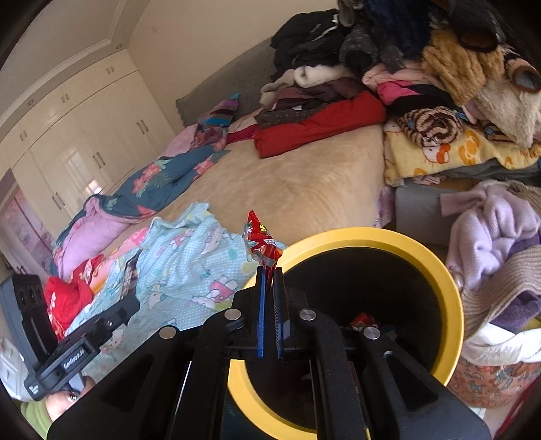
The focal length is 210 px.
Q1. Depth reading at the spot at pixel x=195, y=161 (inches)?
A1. 41.7in.

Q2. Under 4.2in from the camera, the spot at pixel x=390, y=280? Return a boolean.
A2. False

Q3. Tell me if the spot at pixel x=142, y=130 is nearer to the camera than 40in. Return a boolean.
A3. False

